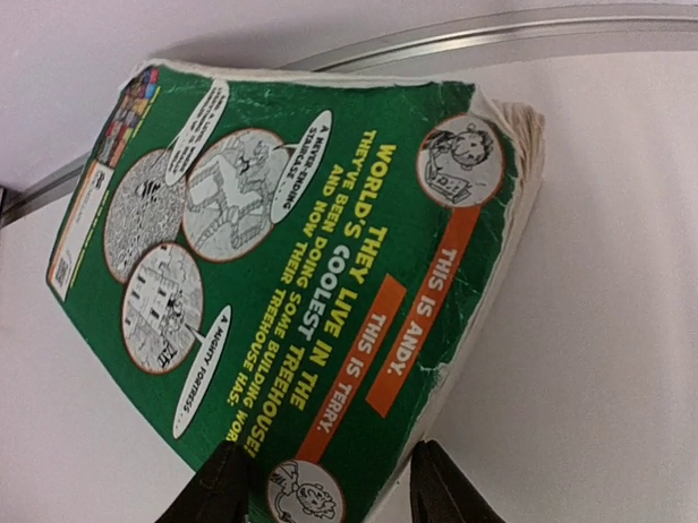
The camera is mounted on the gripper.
Out of the point at (526, 195) and the point at (597, 37), which is closer in? Format: JSON
Answer:
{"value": "point at (526, 195)"}
Check if the green paperback at (299, 273) is closer to camera than the point at (77, 195). Format: JSON
Answer:
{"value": true}
How far are the point at (526, 195) and the green paperback at (299, 273) from each other, in cm? Format: JSON
Answer:
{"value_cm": 5.7}
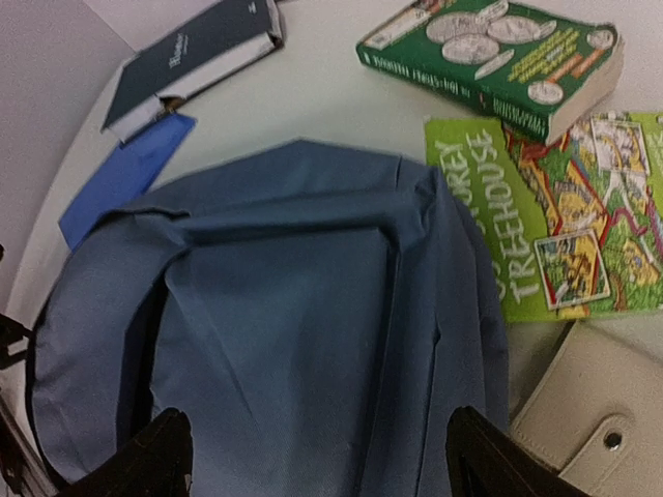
Out of the treehouse book at (580, 217) and the point at (60, 264), which is closer in? Format: JSON
Answer:
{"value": "treehouse book at (580, 217)"}
Check if the beige pouch at (591, 404) is closer to camera than the point at (196, 179). Format: JSON
Answer:
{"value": true}
How far are the point at (414, 151) and the beige pouch at (591, 404) from each other, in cm? Format: JSON
Answer:
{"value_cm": 20.5}
